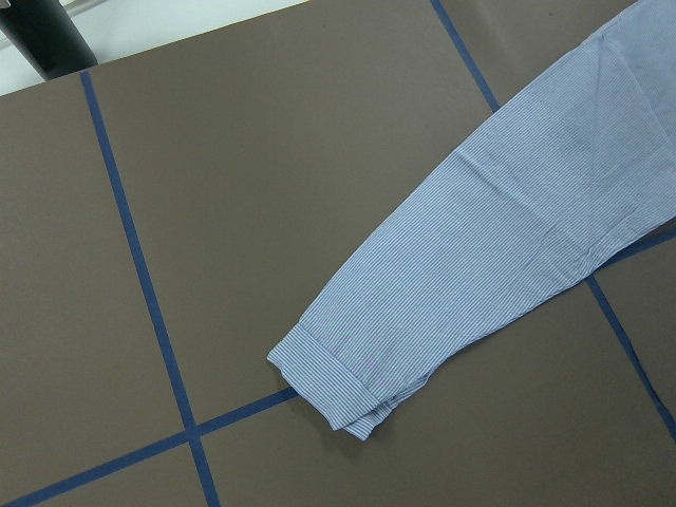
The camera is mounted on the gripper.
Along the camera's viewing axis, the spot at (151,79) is fifty-three centimetres out.
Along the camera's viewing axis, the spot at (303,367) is forty-four centimetres out.
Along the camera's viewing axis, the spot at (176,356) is forty-five centimetres out.
